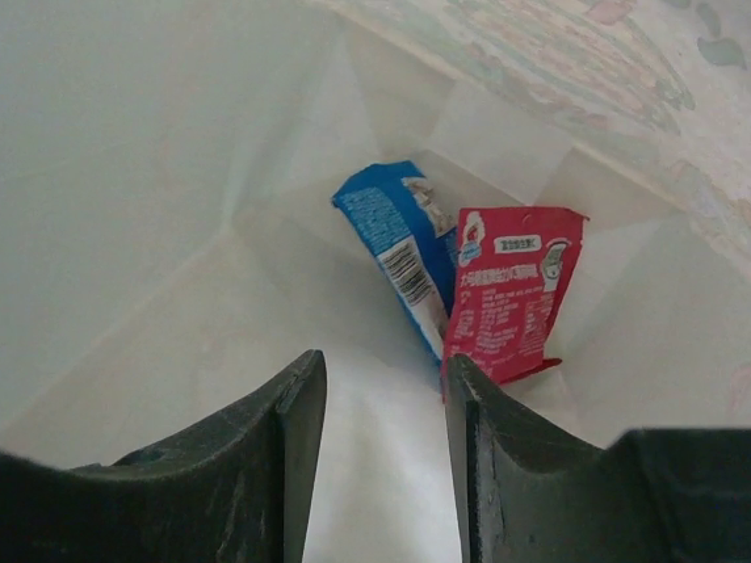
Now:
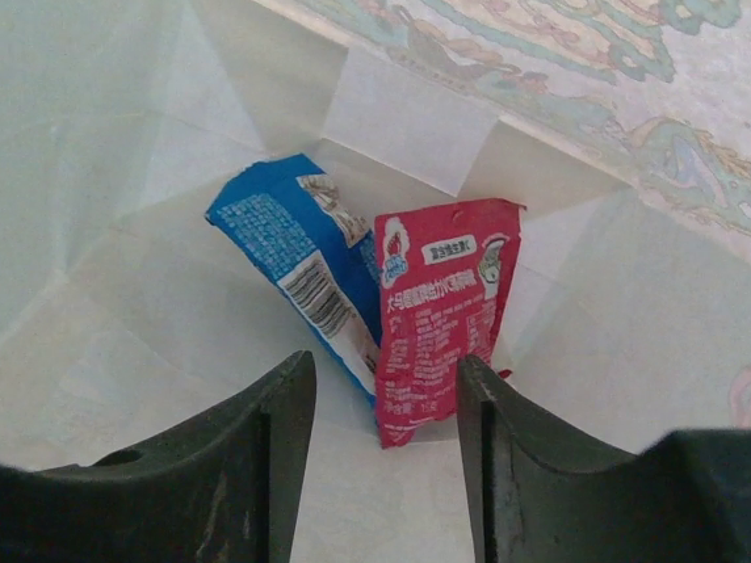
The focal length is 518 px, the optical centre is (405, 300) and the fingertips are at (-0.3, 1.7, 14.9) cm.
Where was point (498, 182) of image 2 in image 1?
[568, 196]
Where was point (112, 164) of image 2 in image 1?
[266, 157]
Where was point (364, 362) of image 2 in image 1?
[437, 331]
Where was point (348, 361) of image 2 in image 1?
[424, 327]
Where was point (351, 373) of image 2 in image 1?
[425, 338]
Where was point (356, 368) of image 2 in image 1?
[430, 334]
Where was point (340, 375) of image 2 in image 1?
[416, 339]
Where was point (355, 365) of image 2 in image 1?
[429, 332]
